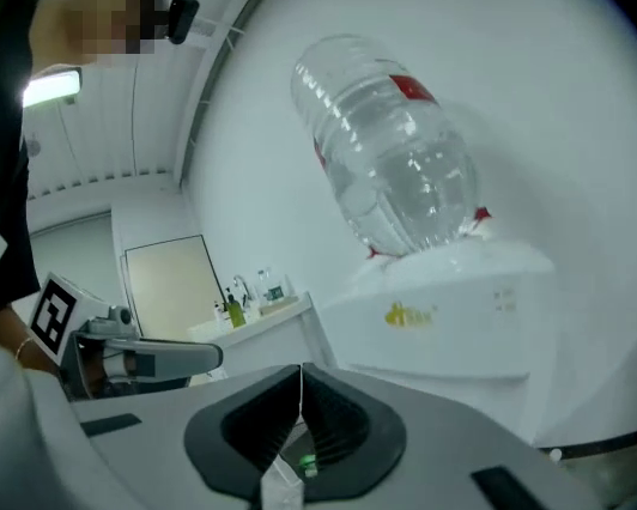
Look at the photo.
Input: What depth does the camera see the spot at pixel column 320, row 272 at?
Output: 0.690 meters
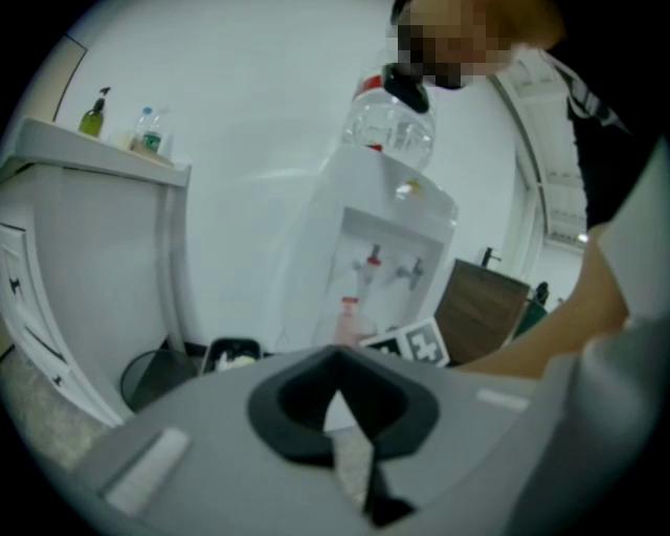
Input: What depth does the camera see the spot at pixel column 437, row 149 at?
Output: 0.574 meters
